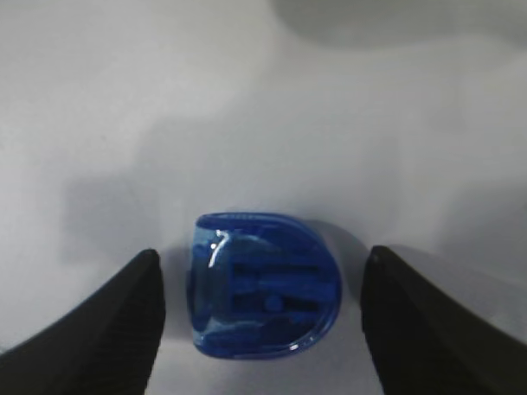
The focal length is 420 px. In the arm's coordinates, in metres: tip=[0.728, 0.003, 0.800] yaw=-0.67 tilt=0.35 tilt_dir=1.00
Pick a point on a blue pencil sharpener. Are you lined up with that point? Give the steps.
Blue pencil sharpener: pixel (265, 296)
Where the gripper would land: (259, 259)
Gap right in the image: about 0.001 m
Gap up in the image: about -0.007 m
Image right, in the arm's axes = (cos(yaw), sin(yaw)) = (cos(-0.67), sin(-0.67)) = (0.784, -0.621)
Image up, in the arm's axes = (-sin(yaw), cos(yaw)) = (0.621, 0.784)
Move = gap right * image right + gap up * image up = 0.001 * (0.784, -0.621) + (-0.007) * (0.621, 0.784) = (-0.004, -0.006) m
Goal = tip + move = (0.728, 0.003) + (-0.004, -0.006) = (0.724, -0.003) m
Distance to move = sqrt((-0.004)^2 + (-0.006)^2) = 0.007 m
Lined up (within 0.02 m)? 0.007 < 0.02, so yes
